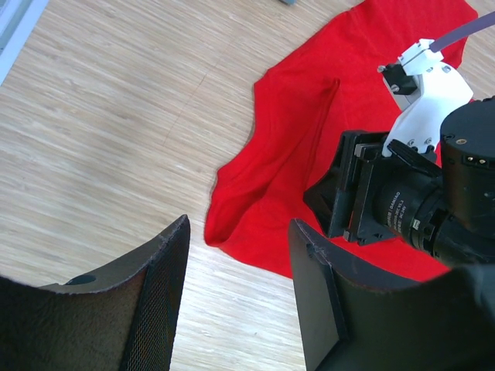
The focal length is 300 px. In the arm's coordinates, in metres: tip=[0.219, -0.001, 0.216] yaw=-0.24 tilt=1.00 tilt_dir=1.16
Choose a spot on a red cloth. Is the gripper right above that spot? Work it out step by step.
Red cloth: pixel (326, 90)
Where the gripper would land: (195, 221)
Offset right in the image ≈ 0.166 m
Offset up in the image ≈ 0.169 m
Image right, in the arm's axes = (cos(yaw), sin(yaw)) = (cos(-0.24), sin(-0.24)) = (0.971, -0.238)
Image up, in the arm's axes = (-sin(yaw), cos(yaw)) = (0.238, 0.971)
Move = offset right × image right + offset up × image up = 0.166 × (0.971, -0.238) + 0.169 × (0.238, 0.971) = (0.201, 0.125) m
New position = tip + move = (0.219, -0.001) + (0.201, 0.125) = (0.420, 0.124) m
Length of the move = √(0.201² + 0.125²) = 0.237 m
Lined up (within 0.02 m)? 0.237 ≥ 0.02, so no
